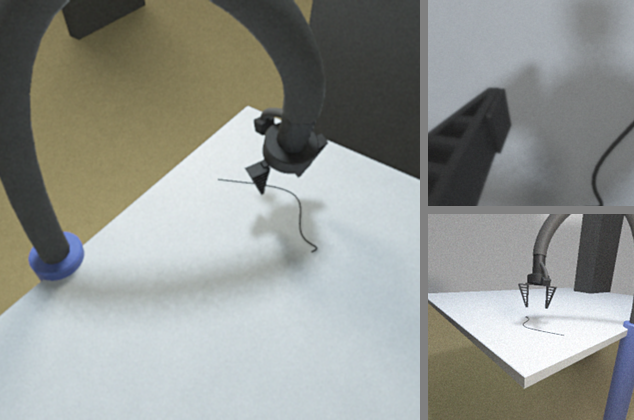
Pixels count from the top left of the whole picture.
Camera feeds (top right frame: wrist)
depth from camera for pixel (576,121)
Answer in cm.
16.9
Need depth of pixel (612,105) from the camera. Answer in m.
0.161
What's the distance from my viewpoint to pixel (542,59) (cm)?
15.7
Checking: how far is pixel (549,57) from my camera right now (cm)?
15.6
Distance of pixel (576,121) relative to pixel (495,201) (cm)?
10.1
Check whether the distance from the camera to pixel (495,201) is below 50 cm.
Yes
